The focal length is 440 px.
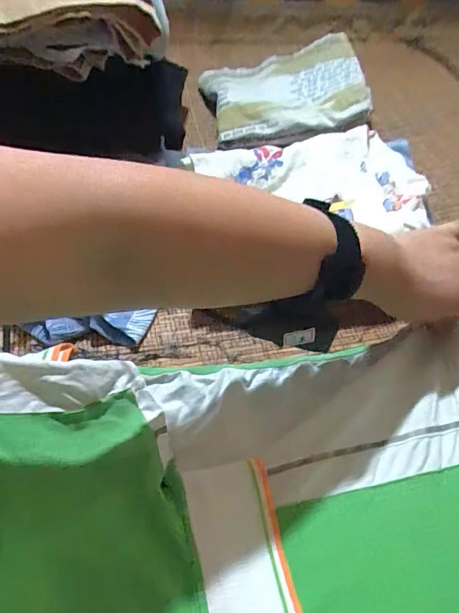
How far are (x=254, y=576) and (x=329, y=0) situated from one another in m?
0.79

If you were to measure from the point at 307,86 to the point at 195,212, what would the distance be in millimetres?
478

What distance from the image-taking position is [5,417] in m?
0.30

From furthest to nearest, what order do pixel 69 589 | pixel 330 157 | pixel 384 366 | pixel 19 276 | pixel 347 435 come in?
pixel 330 157, pixel 384 366, pixel 347 435, pixel 69 589, pixel 19 276

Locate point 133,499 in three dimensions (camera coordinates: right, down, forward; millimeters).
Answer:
(-66, 133, 300)

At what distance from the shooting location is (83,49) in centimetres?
40.7

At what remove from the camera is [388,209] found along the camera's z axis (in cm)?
41.2

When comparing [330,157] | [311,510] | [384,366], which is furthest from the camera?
[330,157]

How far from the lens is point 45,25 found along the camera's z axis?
1.167 ft

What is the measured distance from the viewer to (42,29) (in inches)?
14.24

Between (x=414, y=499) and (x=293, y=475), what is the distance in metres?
0.09

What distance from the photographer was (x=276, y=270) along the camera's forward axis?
265 mm

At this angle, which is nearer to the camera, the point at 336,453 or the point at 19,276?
the point at 19,276

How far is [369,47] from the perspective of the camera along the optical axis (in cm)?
77.4

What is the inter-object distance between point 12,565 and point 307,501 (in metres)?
0.20

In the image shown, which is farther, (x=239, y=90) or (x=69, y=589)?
(x=239, y=90)

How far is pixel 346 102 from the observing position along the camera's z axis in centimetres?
57.9

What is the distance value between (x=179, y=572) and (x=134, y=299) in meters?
0.18

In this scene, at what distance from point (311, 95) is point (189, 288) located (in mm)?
462

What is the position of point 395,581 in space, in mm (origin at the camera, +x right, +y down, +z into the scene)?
(111, 184, 294)

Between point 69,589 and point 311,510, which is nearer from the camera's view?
point 69,589

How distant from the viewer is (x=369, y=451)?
1.123ft

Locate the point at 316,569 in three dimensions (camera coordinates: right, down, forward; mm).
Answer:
(58, 176, 293)
